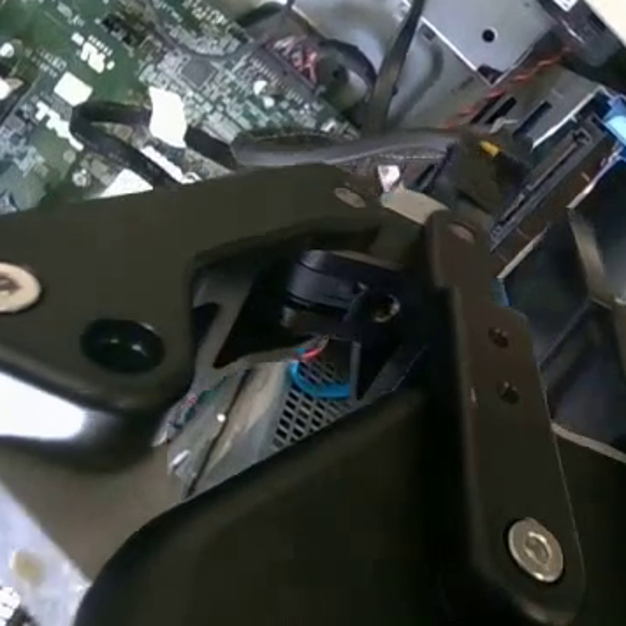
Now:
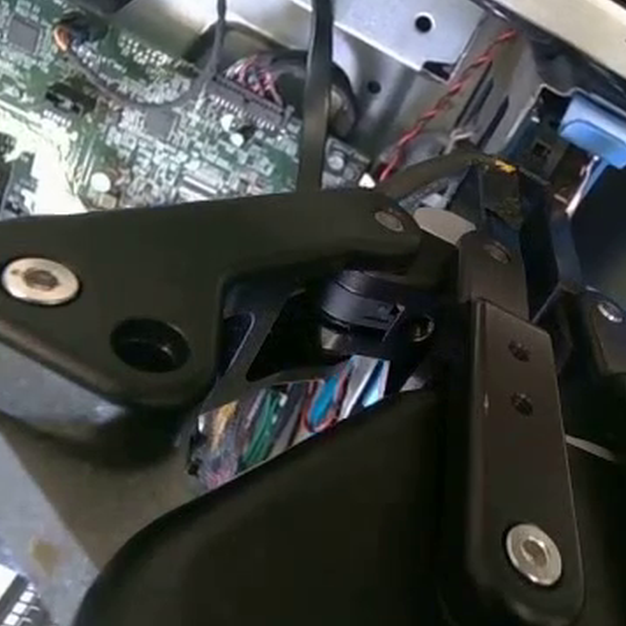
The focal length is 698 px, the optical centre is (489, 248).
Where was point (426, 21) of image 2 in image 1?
[491, 34]
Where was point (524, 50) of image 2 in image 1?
[565, 71]
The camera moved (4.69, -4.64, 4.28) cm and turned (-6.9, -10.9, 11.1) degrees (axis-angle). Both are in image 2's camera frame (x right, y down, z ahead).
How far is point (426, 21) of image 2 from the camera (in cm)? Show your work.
Match in image 1: (491, 34)
Lens distortion: small
Corrected for the turn = (491, 34) rotated by (6.9, 10.9, -11.1) degrees = (575, -75)
Disparity in x = 575 - 426 = 149 px
Pixels from centre = 575 - 489 = 86 px
Depth = (focal length * move right - pixels from centre * move ahead) / disparity = (698 * 4.69 - 86 * 4.28) / 149 = (3273.62 - 368.08) / 149 = 2905.54 / 149 = 19.5 cm
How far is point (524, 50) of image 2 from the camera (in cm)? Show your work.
Match in image 1: (565, 71)
Lens distortion: small
Corrected for the turn = (565, 71) rotated by (6.9, 10.9, -11.1) degrees = (662, -56)
Disparity in x = 662 - 524 = 138 px
Pixels from centre = 662 - 489 = 173 px
Depth = (focal length * move right - pixels from centre * move ahead) / disparity = (698 * 4.69 - 173 * 4.28) / 138 = (3273.62 - 740.44) / 138 = 2533.18 / 138 = 18.4 cm
